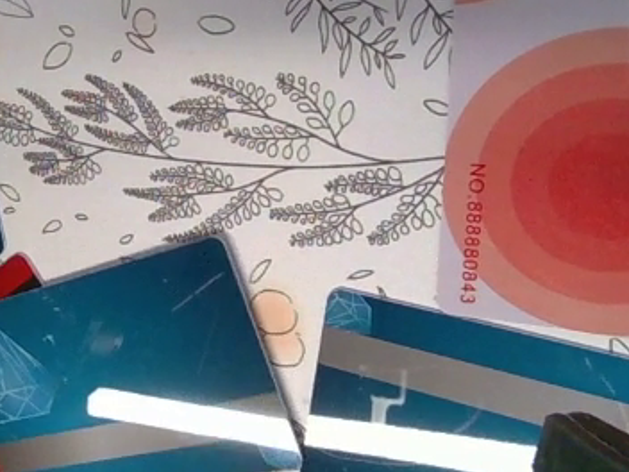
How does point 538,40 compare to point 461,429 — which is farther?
point 461,429

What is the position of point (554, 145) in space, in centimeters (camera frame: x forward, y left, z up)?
(14.4, -4.1, 1.6)

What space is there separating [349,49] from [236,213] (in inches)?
1.62

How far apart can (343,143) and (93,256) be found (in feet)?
0.213

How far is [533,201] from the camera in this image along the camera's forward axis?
0.147 meters

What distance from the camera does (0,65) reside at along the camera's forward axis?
0.554 ft

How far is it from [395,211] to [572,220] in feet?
0.101

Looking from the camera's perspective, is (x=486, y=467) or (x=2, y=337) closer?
(x=486, y=467)

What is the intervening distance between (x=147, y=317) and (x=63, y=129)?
0.156 ft

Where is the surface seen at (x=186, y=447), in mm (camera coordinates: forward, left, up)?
(181, 31, -50)

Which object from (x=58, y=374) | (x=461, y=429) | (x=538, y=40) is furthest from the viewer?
(x=58, y=374)

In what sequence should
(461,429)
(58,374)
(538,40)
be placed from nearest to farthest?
(538,40), (461,429), (58,374)

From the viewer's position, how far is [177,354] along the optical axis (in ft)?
0.575

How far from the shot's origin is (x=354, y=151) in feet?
0.503

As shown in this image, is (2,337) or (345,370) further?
(2,337)

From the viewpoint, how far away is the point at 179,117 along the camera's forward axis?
161 mm

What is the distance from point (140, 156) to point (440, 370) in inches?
3.00

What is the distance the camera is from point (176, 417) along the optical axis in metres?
0.179

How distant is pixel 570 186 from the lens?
14.5 centimetres

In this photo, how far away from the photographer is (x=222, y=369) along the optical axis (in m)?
0.173

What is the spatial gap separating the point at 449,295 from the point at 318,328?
0.090 feet

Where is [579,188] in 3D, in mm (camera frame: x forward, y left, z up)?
(145, -45, 9)

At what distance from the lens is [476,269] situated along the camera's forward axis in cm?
15.3
